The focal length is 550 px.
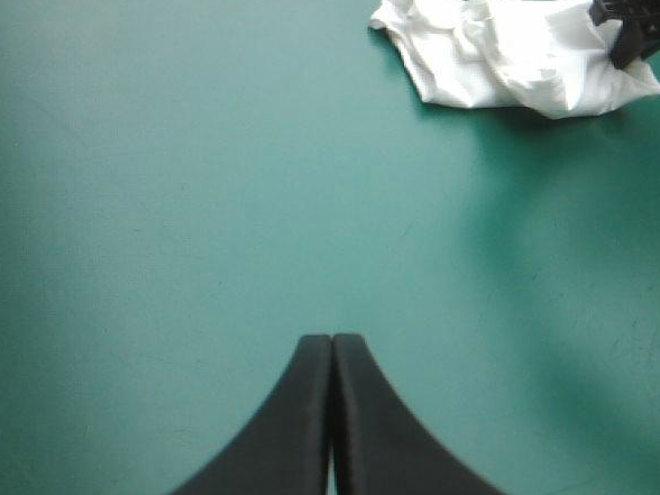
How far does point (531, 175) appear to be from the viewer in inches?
20.52

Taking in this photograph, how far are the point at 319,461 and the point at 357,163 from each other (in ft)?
1.34

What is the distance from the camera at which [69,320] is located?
1.130ft

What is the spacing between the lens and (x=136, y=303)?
35.9 cm

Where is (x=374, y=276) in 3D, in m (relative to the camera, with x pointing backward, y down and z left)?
(-0.417, 0.022, -0.033)

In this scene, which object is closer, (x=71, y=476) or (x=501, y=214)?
(x=71, y=476)

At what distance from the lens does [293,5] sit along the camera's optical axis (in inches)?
22.13

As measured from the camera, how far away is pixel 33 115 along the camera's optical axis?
0.41 m

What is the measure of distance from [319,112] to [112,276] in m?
0.23

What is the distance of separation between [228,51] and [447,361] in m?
0.33

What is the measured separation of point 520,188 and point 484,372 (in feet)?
0.63

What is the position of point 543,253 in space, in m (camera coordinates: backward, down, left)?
(-0.473, 0.005, -0.181)

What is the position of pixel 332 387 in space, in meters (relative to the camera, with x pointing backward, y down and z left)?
(-0.097, 0.024, 0.000)

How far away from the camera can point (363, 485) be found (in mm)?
67

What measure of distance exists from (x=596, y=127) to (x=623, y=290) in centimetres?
20.0

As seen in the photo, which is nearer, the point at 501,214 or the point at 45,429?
the point at 45,429

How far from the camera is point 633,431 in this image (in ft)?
1.33

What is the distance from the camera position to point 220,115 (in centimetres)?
46.1

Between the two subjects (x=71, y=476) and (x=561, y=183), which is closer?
(x=71, y=476)

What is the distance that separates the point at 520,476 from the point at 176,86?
391mm

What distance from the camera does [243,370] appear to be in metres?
0.35
